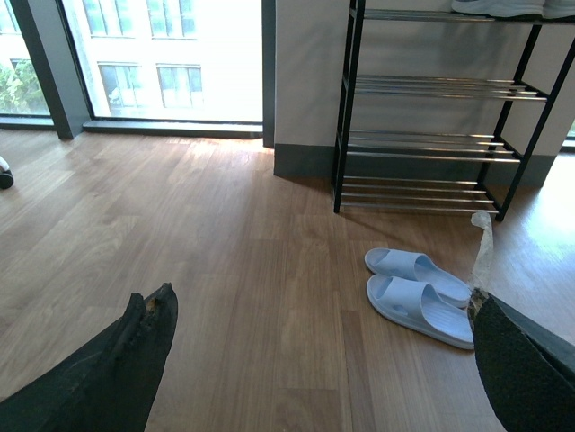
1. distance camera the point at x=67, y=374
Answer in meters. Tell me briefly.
The range from the camera to the point at x=67, y=374 is 0.066 meters.
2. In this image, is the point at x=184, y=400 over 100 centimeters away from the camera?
no
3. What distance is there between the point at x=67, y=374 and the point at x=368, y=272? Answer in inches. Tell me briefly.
A string stretched from the point at x=67, y=374 to the point at x=368, y=272 would measure 31.9 inches.
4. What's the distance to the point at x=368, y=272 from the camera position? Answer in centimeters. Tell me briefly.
The z-distance from the camera to the point at x=368, y=272 is 83.7 centimeters.
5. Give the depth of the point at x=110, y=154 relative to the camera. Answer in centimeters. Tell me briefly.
The point at x=110, y=154 appears at a camera distance of 139.4 centimeters.
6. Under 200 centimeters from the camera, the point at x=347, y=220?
yes
